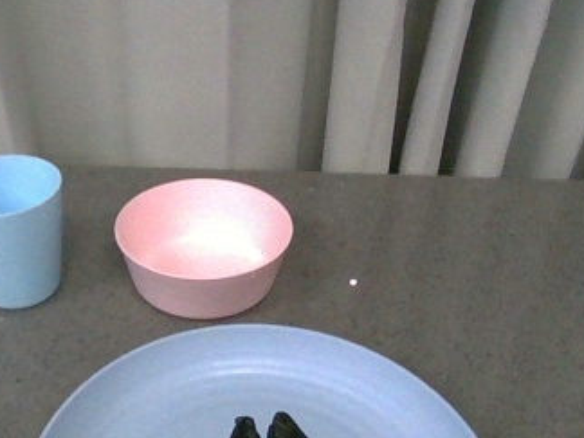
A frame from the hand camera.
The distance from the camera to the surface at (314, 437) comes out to 15.3 inches.
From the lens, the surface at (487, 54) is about 24.1 inches away.
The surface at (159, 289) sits 18.0 inches from the camera.
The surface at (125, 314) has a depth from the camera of 18.8 inches.
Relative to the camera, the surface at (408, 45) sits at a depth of 24.3 inches.
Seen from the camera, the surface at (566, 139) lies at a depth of 26.4 inches.
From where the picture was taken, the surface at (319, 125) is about 25.8 inches away.
